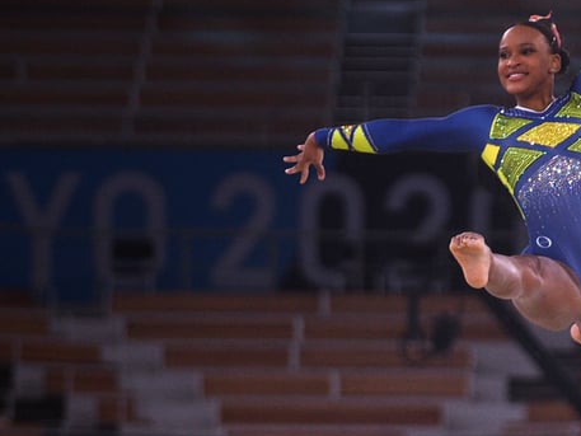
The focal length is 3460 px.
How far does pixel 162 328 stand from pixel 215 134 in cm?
268

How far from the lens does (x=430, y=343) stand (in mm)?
28984

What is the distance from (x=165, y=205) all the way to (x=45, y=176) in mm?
1168

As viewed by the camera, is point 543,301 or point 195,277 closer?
point 543,301

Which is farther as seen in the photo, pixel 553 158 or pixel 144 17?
pixel 144 17

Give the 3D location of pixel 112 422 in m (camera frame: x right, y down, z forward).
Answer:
(-1.47, 1.69, 28.45)

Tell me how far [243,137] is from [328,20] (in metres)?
3.50

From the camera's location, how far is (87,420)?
28492mm

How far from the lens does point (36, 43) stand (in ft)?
112

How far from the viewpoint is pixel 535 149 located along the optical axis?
12.6 meters

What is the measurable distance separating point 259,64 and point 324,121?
2627 mm

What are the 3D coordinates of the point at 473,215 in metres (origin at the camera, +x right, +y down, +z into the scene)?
(1.70, -0.02, 32.17)

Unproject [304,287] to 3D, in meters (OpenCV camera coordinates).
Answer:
(0.13, 0.65, 32.22)

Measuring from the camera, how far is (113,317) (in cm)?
3058

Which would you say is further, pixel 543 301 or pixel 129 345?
pixel 129 345

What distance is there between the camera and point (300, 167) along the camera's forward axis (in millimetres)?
12914

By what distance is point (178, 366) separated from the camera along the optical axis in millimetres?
29372

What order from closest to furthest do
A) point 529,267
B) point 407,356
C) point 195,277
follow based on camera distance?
point 529,267, point 407,356, point 195,277

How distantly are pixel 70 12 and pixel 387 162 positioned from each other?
14.1 feet

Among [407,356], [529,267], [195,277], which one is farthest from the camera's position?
[195,277]

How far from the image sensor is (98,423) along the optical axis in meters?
28.4

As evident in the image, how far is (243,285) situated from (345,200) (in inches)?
49.8

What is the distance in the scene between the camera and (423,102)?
3190 centimetres
